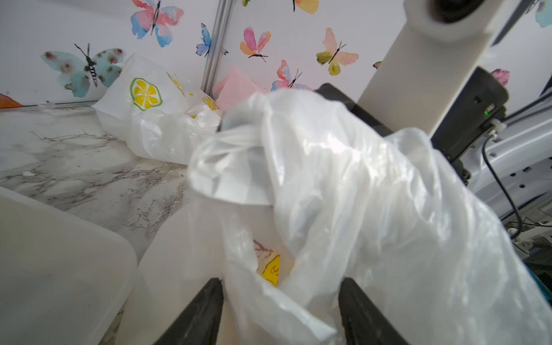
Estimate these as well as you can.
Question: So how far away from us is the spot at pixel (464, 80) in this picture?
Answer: 3.3 in

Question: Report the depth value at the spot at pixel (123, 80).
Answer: 14.3 in

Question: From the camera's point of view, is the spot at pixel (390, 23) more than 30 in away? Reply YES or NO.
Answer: NO

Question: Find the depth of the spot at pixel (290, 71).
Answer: 26.2 in

